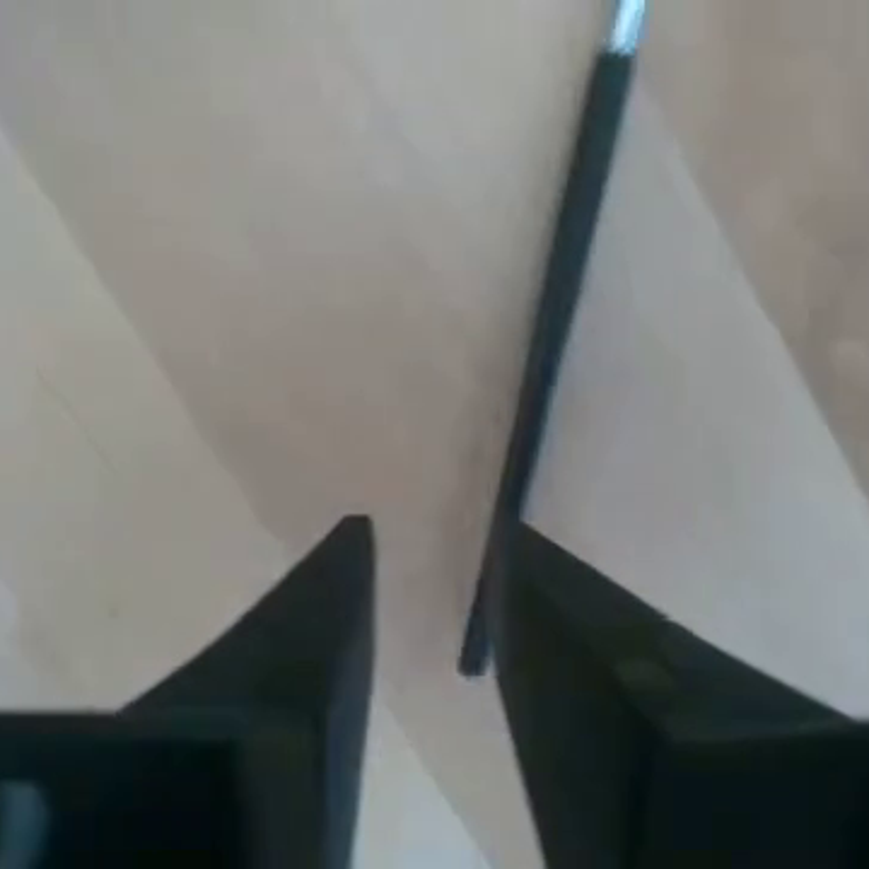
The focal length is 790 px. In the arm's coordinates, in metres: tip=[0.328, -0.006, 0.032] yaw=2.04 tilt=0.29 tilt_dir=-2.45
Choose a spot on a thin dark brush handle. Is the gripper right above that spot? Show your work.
Thin dark brush handle: pixel (556, 317)
Spot straight below the gripper: (430, 525)
Offset right in the picture ≈ 0.020 m
Offset up in the picture ≈ 0.036 m
Picture right, in the arm's axes = (cos(yaw), sin(yaw)) = (cos(2.04), sin(2.04)) = (-0.452, 0.892)
Picture up, in the arm's axes = (-sin(yaw), cos(yaw)) = (-0.892, -0.452)
Move = offset right * picture right + offset up * picture up = 0.020 * (-0.452, 0.892) + 0.036 * (-0.892, -0.452) = (-0.041, 0.002) m
Target = tip + move = (0.328, -0.006) + (-0.041, 0.002) = (0.287, -0.004) m
Distance to move = sqrt((-0.041)^2 + 0.002^2) = 0.041 m
Lined up (within 0.02 m)? 0.041 >= 0.02, so no
